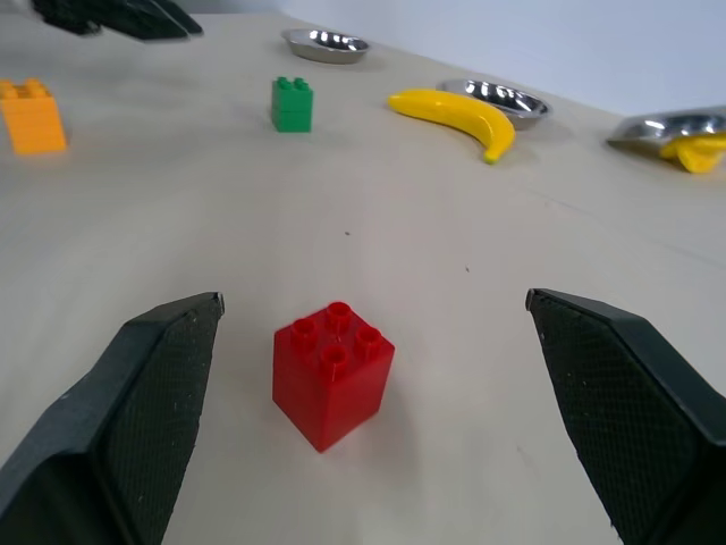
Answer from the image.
1. Where along the depth axis is the spot at pixel (148, 464), counting from the camera? A rough figure will do.
Around 65 mm.
2. Please tell me the depth of the spot at pixel (439, 416) as seen from the camera. A rough figure will do.
181 mm.
3. Verify: the spot at pixel (439, 132) has smaller depth from the camera than the spot at pixel (425, 368). Reply YES or NO.
NO.
4. What's the depth to the spot at pixel (610, 154)? A rough figure will do.
Depth: 481 mm.
5. What's farther from the viewpoint: the spot at pixel (579, 137) or the spot at pixel (169, 509)?
The spot at pixel (579, 137), I'd say.
